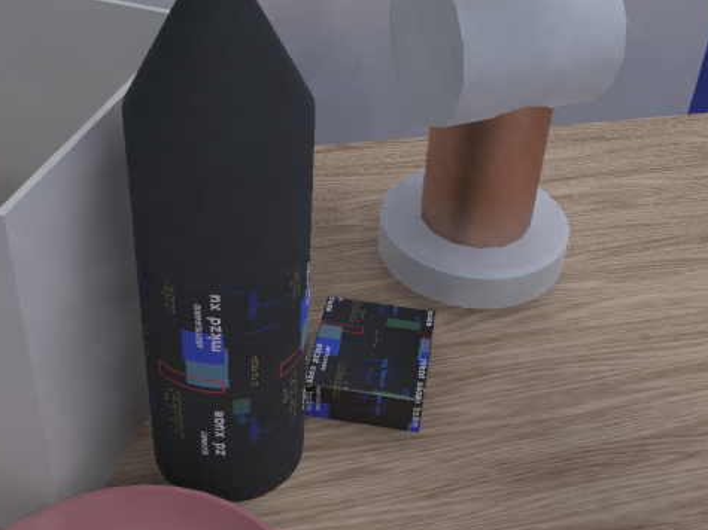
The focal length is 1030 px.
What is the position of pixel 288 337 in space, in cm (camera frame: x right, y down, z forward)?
(-3.3, 3.7, 52.6)

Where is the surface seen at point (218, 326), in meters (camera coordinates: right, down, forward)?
(-0.065, 0.030, 0.499)

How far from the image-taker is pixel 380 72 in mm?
1024

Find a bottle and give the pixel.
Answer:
(222, 228)

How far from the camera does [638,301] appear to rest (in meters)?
0.74

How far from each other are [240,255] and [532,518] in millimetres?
241

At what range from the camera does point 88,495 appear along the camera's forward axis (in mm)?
531

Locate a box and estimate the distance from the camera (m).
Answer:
(370,364), 0.634 m

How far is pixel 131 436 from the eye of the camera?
61.2 centimetres

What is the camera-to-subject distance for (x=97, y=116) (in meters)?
0.48

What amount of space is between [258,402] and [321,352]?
0.11 meters

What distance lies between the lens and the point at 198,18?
426 mm

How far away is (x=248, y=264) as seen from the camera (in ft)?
1.57

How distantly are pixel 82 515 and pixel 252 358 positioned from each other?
0.12 m

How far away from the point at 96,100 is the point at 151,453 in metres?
0.21

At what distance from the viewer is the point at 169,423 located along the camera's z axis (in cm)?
55.6
